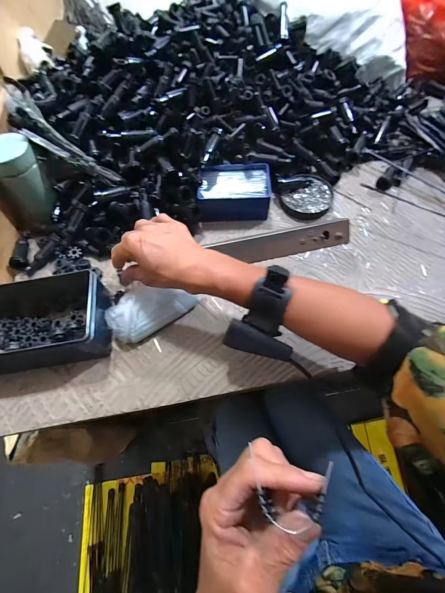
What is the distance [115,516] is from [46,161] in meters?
1.056

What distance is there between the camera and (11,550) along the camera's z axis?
89.7 centimetres

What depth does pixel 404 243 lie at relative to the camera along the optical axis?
426 millimetres

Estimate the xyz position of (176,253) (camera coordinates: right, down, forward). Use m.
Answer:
(-0.048, -0.045, 0.288)

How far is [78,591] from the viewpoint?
84.4 centimetres

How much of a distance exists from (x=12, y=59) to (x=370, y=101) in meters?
0.659

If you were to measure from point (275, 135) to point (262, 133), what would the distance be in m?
0.026

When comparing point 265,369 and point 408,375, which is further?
point 265,369

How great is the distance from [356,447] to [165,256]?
1.373 feet

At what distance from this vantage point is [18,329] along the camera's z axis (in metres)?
0.360

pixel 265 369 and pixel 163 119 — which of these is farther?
pixel 163 119

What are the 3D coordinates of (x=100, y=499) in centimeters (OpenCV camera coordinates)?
(-41.5, 68.8, 94.2)

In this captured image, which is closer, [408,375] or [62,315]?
[408,375]

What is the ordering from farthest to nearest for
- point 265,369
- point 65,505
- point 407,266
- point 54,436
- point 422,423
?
1. point 65,505
2. point 54,436
3. point 407,266
4. point 265,369
5. point 422,423

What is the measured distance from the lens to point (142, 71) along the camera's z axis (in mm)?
429

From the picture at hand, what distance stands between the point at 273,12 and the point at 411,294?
1.701 feet

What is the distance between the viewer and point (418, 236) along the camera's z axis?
43.3 cm

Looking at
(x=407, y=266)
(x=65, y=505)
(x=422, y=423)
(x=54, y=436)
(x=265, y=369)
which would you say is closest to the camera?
(x=422, y=423)

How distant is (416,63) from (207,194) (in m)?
0.523

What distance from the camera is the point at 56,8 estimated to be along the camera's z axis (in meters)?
0.778

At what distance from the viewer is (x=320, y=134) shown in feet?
1.563

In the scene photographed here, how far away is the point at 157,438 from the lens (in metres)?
1.078

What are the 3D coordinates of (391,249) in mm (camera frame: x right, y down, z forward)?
(256, -72, 420)
